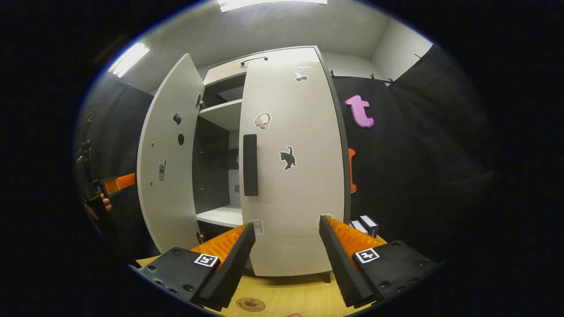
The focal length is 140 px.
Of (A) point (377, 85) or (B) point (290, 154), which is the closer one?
(B) point (290, 154)

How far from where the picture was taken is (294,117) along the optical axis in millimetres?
322

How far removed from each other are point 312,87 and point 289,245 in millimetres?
460

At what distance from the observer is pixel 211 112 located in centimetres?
49.6

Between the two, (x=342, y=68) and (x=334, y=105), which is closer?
(x=334, y=105)

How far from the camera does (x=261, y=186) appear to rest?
1.005 ft

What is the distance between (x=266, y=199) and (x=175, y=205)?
0.350m

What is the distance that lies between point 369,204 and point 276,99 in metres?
0.879

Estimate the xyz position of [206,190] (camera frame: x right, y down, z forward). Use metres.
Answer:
(-0.344, 0.147, 0.561)

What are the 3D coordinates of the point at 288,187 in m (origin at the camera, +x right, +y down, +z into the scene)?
(0.013, 0.063, 0.298)

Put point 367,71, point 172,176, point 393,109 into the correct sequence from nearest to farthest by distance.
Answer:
point 172,176, point 393,109, point 367,71

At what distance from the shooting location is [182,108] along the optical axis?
0.382 meters

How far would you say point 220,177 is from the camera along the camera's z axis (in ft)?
2.244

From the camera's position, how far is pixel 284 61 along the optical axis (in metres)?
0.369

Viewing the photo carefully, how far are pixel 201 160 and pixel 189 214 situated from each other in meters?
0.262

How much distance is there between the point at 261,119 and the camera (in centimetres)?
33.4

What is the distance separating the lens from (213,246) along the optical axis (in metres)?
0.084

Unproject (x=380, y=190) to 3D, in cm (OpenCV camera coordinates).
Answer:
(63.6, 21.5, 74.6)

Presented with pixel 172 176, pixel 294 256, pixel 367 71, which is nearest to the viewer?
pixel 294 256

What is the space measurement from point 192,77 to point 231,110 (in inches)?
10.08

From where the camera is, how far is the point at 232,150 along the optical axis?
782 millimetres

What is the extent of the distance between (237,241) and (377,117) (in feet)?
3.468

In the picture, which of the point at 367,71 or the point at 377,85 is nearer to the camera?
the point at 377,85
